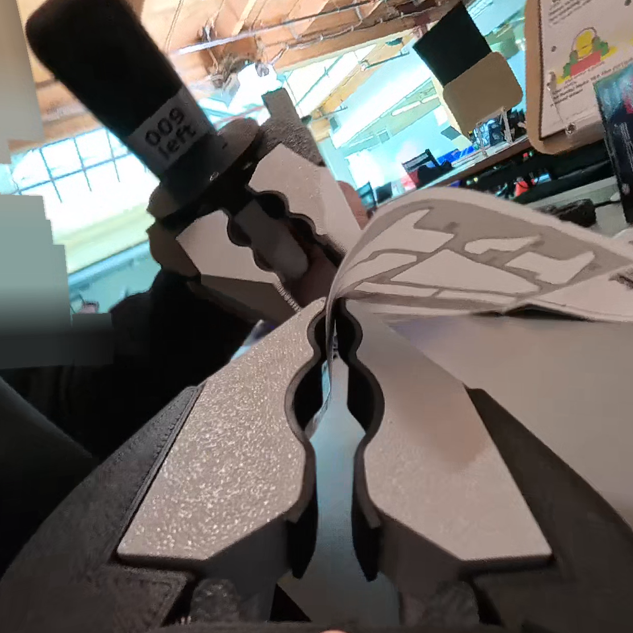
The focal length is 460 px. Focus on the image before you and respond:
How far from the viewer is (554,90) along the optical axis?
22.15 inches

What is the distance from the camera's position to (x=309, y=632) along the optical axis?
1.97 inches

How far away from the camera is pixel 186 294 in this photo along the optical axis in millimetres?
323

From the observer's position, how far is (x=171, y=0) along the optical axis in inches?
190.10

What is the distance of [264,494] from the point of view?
0.233 ft

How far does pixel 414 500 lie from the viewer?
2.73 inches

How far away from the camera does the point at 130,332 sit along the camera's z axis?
34.2 cm

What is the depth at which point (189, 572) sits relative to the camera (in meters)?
0.061

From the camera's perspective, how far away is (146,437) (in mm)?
83
